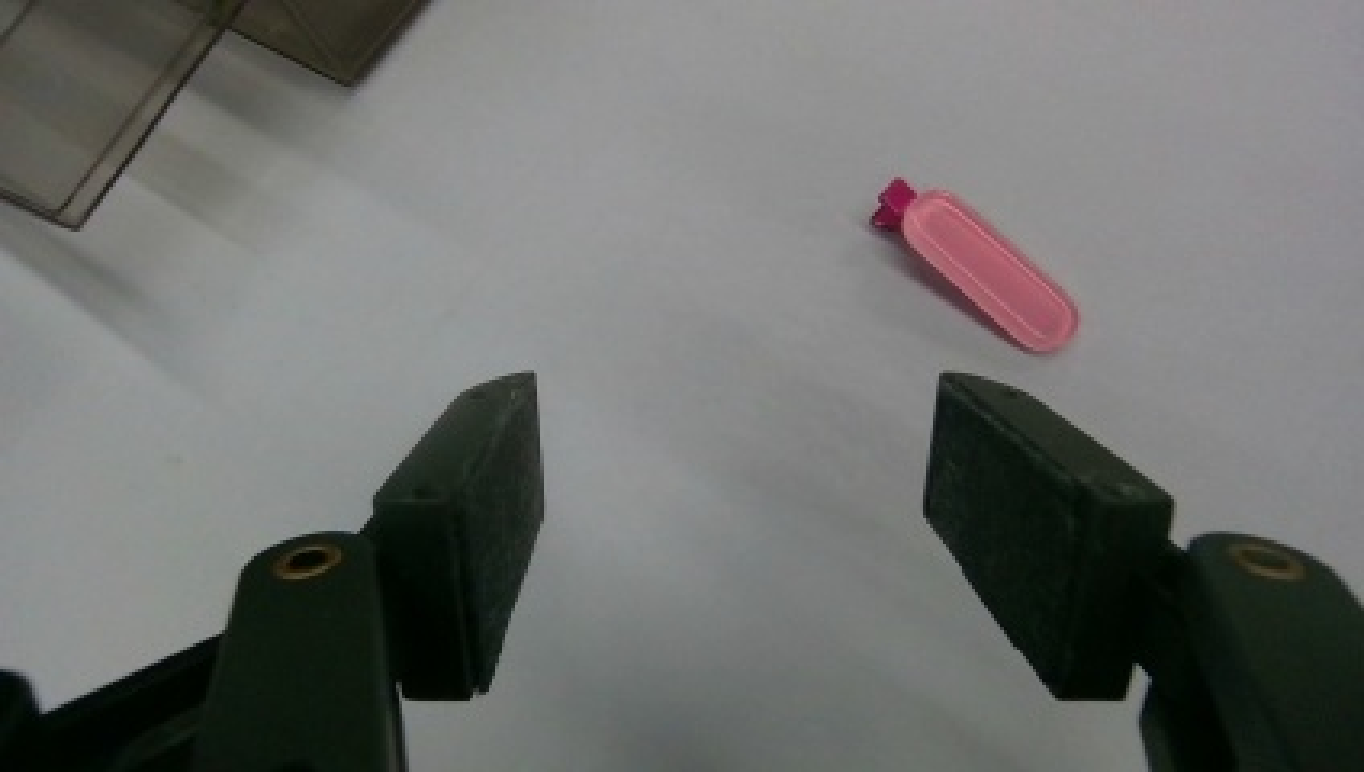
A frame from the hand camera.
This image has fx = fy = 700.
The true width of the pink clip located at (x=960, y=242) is 1.5 cm.
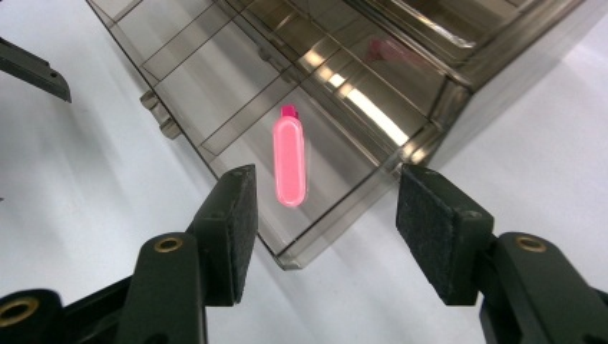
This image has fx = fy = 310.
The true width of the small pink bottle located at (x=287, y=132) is 1.5 cm.
